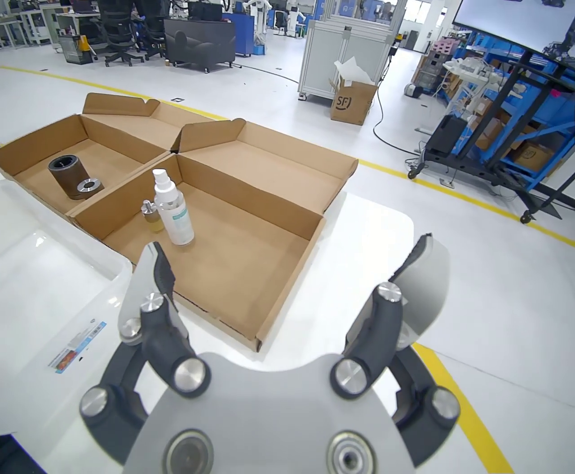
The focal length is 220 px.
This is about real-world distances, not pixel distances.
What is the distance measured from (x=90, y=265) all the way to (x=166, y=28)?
3.703 meters

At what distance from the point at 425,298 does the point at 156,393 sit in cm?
29.3

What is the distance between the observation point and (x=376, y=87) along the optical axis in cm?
183.4

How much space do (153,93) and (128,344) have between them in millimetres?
2859

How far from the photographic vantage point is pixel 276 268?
0.351m

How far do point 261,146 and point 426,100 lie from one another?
143.06 inches

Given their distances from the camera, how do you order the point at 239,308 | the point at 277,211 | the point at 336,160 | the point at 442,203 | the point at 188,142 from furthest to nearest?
the point at 442,203 → the point at 336,160 → the point at 188,142 → the point at 277,211 → the point at 239,308

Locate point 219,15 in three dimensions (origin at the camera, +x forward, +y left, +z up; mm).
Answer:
(2644, 786, 2758)

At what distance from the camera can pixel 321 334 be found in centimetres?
28.8

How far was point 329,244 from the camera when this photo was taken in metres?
0.395

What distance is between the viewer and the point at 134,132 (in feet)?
1.525

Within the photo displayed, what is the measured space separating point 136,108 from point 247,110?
1.689 meters

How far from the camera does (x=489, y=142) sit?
154.5 cm

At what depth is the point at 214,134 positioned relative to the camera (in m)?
0.492

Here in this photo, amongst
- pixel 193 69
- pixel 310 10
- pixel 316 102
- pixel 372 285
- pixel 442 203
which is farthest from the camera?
pixel 310 10

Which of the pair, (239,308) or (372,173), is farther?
(372,173)

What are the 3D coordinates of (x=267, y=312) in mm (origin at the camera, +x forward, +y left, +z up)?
(302, 19, -124)

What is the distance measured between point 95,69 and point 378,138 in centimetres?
363.1

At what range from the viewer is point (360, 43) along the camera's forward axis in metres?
1.821

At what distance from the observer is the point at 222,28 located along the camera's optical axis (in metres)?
2.629

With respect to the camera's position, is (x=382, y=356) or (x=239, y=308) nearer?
(x=382, y=356)

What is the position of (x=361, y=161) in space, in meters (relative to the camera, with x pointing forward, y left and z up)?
(1.647, -0.630, 0.499)

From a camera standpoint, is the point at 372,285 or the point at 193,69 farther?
the point at 193,69
